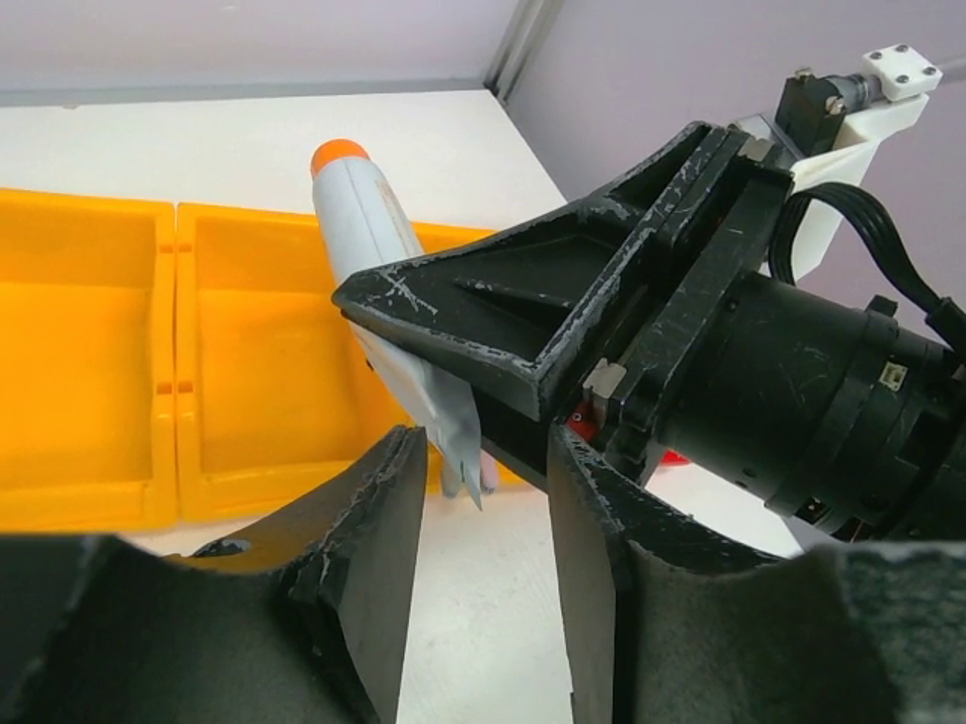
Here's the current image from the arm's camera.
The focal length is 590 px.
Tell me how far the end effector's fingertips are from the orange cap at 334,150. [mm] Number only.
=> 160
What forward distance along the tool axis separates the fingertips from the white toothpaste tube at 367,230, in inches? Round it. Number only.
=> 4
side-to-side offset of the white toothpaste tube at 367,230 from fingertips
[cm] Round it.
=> left: 4
